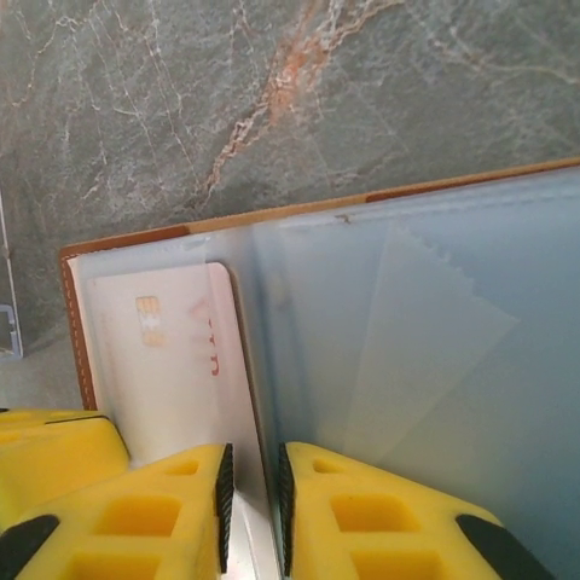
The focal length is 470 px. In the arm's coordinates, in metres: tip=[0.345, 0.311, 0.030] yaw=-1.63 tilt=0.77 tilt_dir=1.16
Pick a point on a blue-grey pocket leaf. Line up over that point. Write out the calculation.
Blue-grey pocket leaf: at (442, 364)
Where the gripper would land: (255, 463)
Error right in the picture ~ 0.032 m
Error up in the picture ~ 0.028 m
Picture right, in the arm's axes = (cos(yaw), sin(yaw)) = (cos(-1.63), sin(-1.63)) = (-0.059, -0.998)
Picture up, in the arm's axes = (-sin(yaw), cos(yaw)) = (0.998, -0.059)
Move = error right * picture right + error up * picture up = 0.032 * (-0.059, -0.998) + 0.028 * (0.998, -0.059) = (0.026, -0.034) m
Goal = tip + move = (0.345, 0.311) + (0.026, -0.034) = (0.371, 0.277) m
Length of the move = sqrt(0.026**2 + (-0.034)**2) = 0.043 m
Already lined up (within 0.02 m)? 0.043 >= 0.02, so no
